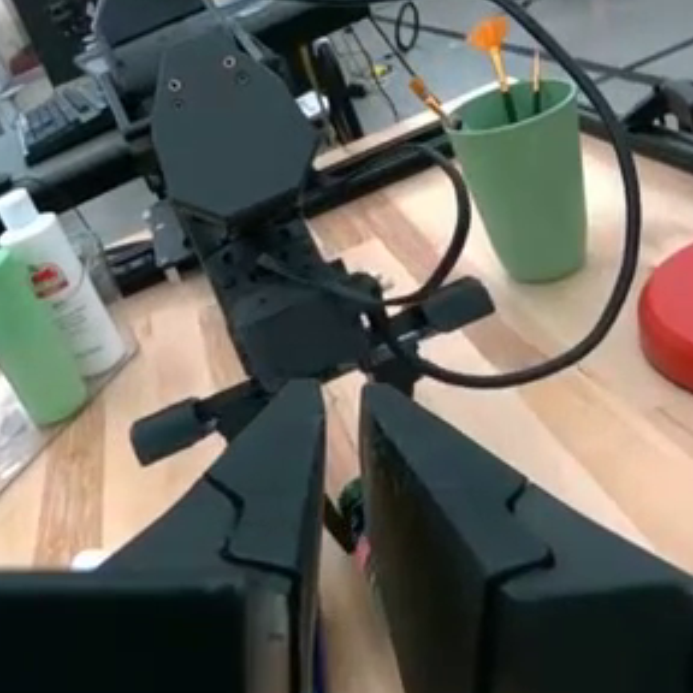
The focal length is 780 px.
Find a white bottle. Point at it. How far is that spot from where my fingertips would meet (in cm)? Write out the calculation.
Where the fingertips would meet: pixel (349, 416), depth ≈ 10.9 cm
White bottle: pixel (37, 241), depth ≈ 59.9 cm
Forward = object depth - fingertip depth = 59.9 - 10.9 = 49.0 cm
Right of the fingertips ≈ -19.2 cm
Down from the fingertips ≈ -5.0 cm
Total distance = √(forward² + right² + down²) = √(49.0² + (-19.2)² + (-5.0)²) = 52.9 cm
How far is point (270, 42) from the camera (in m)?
1.210
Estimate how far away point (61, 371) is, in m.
0.612
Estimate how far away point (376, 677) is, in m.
0.331
